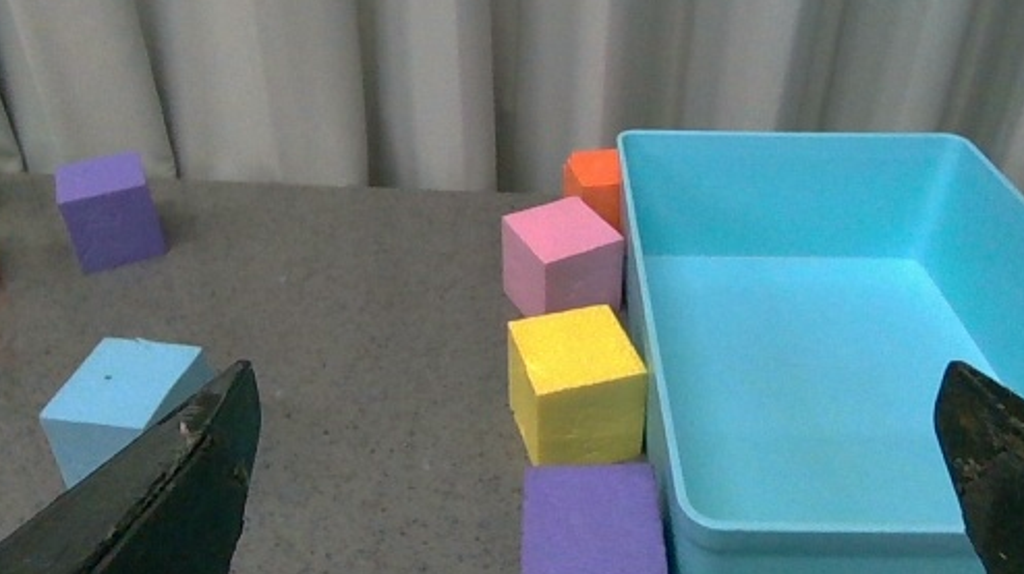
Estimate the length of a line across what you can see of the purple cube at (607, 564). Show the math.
Real size ≈ 5.6 cm
Edges: (523, 564), (666, 564)
Size in the image = 666 - 523 = 143 px
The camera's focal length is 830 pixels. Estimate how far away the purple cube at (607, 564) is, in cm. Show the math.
Depth = focal length * real size / size in the image = 830 * 5.6 / 143 = 32.5 cm
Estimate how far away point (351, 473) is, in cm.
43.6
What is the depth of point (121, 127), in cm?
68.9
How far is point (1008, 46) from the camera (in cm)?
64.9
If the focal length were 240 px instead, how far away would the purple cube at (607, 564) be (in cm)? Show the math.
Depth = focal length * real size / size in the image = 240 * 5.6 / 143 = 9.4 cm
